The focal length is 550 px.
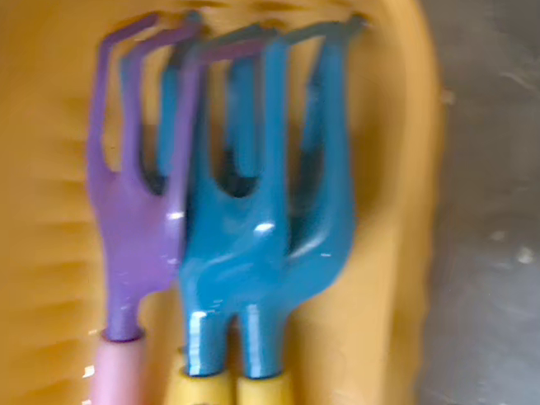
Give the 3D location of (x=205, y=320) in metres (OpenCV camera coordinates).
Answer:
(-0.019, 0.034, 0.188)

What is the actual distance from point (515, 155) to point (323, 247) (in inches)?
2.62

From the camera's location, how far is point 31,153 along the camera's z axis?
0.726 feet

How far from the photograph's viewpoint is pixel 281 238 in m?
0.171

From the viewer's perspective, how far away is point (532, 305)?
0.171 metres

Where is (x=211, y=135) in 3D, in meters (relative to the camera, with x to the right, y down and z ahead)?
(-0.018, -0.021, 0.179)

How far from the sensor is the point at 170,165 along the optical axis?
0.181 meters

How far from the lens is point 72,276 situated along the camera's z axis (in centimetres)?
24.3

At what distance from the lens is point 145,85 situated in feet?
0.649

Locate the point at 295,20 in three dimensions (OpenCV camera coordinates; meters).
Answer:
(0.010, -0.064, 0.202)

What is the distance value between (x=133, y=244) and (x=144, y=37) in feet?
0.234

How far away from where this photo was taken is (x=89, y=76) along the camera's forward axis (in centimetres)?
23.3

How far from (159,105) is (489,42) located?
112mm

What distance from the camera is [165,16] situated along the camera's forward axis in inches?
8.68

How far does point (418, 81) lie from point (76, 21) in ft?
0.489

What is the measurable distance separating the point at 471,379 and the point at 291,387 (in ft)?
0.209

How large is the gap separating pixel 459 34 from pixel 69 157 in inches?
6.30

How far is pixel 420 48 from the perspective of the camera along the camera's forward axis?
11.8 centimetres
